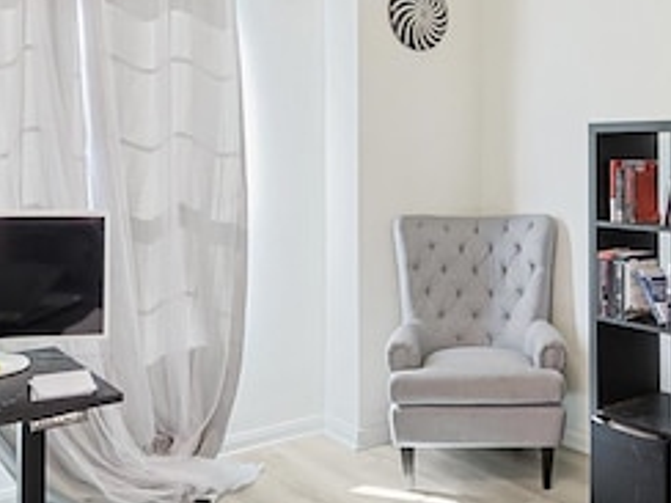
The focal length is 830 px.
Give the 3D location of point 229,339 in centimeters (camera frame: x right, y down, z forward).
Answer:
(-43, 37, 373)

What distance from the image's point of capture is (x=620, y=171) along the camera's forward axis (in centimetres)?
302

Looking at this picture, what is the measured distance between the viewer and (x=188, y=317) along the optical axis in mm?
3655

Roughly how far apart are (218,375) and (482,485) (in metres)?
1.21

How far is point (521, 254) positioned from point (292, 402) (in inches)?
52.0

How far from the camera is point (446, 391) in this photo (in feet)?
10.9

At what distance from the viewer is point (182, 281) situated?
362 cm

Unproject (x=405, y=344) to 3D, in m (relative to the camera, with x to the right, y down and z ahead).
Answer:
(0.31, 0.38, 3.50)

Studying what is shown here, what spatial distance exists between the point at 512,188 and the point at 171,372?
1785 millimetres

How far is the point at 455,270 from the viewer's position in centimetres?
389

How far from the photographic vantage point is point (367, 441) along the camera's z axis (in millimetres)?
3952

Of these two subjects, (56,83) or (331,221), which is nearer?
(56,83)

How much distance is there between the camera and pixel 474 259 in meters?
3.91

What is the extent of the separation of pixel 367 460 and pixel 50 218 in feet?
5.90

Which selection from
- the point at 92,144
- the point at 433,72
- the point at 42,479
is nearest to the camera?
the point at 42,479

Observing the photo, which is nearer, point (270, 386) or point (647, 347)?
point (647, 347)

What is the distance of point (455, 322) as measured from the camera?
3.86 metres

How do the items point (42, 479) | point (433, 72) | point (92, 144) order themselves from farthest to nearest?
point (433, 72) > point (92, 144) > point (42, 479)

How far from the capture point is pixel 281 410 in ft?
13.6

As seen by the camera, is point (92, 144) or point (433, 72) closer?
point (92, 144)

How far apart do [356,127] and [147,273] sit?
113 centimetres

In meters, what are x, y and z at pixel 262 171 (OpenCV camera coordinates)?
(-0.32, -0.39, 3.97)

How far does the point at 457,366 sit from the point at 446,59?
157cm
